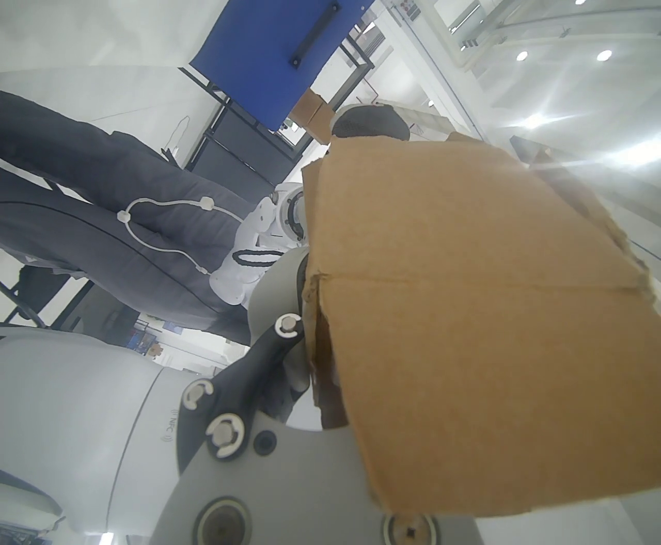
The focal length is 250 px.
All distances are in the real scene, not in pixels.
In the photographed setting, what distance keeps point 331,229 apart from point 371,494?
0.233ft

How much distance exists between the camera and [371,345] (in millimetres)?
64

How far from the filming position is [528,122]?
4.489 meters

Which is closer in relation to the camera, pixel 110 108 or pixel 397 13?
pixel 110 108

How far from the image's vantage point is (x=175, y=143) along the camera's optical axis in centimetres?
301.4

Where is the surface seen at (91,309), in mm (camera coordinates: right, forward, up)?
(-1267, 1300, -207)

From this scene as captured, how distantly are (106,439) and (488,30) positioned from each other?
713.5 centimetres

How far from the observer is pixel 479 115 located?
4951 mm

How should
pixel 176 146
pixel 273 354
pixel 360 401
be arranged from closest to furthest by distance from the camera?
pixel 360 401
pixel 273 354
pixel 176 146

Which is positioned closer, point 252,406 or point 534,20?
point 252,406

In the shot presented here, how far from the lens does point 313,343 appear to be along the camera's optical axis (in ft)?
0.265

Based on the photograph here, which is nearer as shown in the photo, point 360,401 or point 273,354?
point 360,401

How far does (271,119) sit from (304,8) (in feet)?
0.687

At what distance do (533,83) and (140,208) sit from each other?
6.686 metres

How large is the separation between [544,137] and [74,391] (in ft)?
21.282

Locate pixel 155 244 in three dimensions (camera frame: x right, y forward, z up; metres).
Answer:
(-0.439, 0.645, 0.073)

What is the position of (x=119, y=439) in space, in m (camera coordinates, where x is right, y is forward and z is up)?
(-0.233, 0.267, -0.193)

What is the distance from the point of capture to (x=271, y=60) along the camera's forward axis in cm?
47.7

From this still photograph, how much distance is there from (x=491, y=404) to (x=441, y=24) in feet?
21.033

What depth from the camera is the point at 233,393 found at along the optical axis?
69 millimetres

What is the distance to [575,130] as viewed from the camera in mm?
3686

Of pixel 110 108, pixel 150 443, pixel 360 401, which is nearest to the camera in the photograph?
pixel 360 401

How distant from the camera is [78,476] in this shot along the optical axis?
23.7 centimetres
